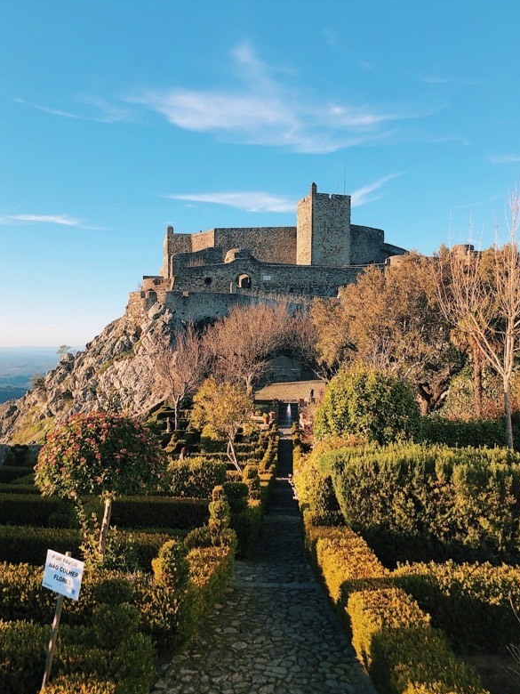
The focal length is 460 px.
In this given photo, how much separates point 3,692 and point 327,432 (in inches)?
373

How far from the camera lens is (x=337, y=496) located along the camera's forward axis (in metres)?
8.65

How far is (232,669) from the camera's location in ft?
16.8

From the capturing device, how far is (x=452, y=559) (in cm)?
789

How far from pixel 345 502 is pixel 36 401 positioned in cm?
4339

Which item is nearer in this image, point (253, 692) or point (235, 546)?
point (253, 692)

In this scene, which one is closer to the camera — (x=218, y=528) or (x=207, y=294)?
(x=218, y=528)

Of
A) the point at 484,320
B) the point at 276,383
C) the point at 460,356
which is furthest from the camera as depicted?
the point at 276,383

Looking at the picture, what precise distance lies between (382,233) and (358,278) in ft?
98.2

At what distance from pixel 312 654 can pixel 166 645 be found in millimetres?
1778

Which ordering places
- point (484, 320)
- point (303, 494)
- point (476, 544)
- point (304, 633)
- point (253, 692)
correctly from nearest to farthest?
point (253, 692) → point (304, 633) → point (476, 544) → point (303, 494) → point (484, 320)

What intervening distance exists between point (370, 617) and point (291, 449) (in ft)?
64.7

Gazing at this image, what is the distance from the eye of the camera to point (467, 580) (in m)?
5.75

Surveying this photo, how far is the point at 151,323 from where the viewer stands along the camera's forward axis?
135 ft

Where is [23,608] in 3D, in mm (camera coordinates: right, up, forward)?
(-2730, -3012, 5262)

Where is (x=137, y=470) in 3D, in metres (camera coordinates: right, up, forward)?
(-1.90, -1.91, 7.11)

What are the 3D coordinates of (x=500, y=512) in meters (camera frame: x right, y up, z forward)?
(3.99, -2.75, 7.58)

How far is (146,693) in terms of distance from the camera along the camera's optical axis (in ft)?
13.7

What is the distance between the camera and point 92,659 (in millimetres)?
4034

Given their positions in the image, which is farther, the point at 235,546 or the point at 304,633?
the point at 235,546

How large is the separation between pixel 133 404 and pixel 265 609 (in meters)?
32.4

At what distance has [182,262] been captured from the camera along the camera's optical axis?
48212 mm

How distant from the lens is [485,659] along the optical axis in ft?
17.8
